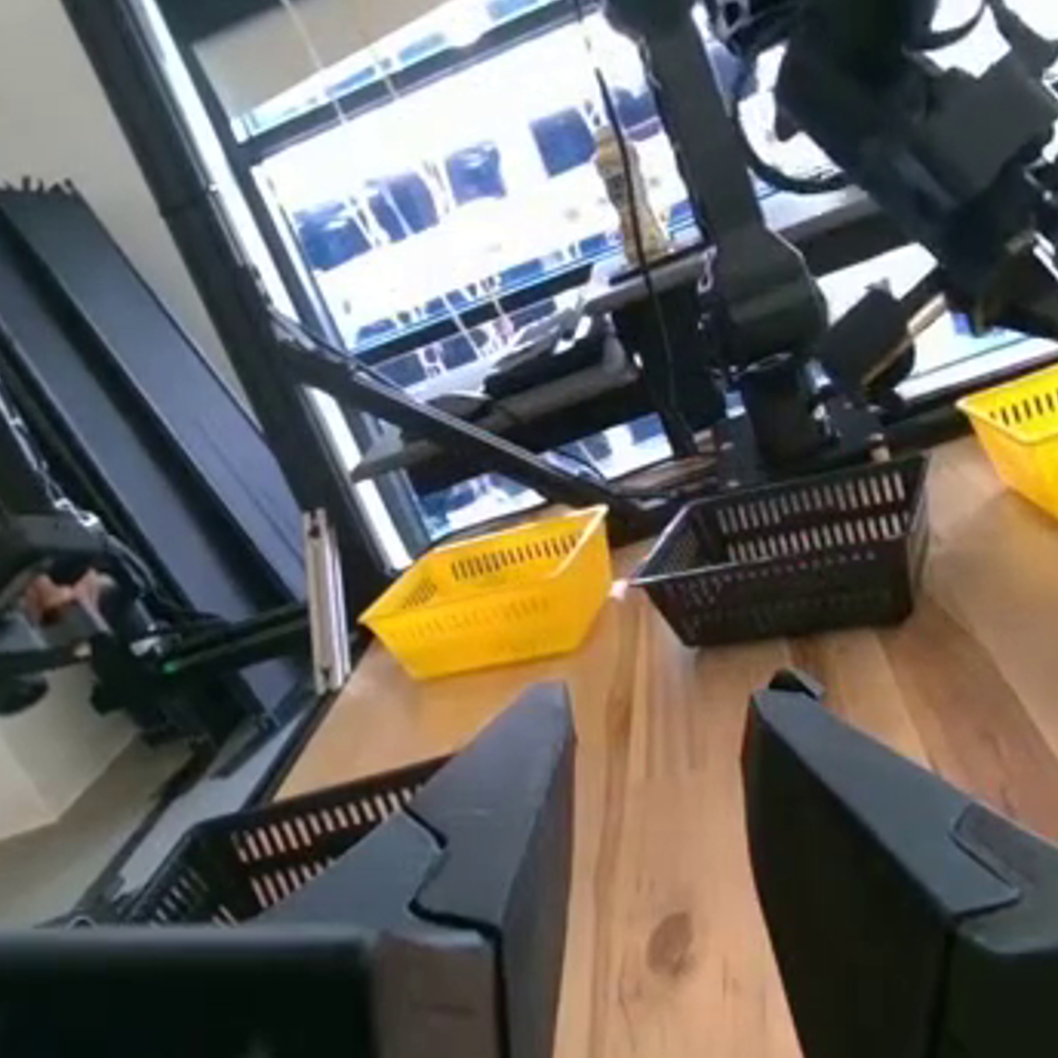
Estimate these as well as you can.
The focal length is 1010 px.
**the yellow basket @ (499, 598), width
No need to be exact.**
161 mm

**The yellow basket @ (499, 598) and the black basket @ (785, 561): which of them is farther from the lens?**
The yellow basket

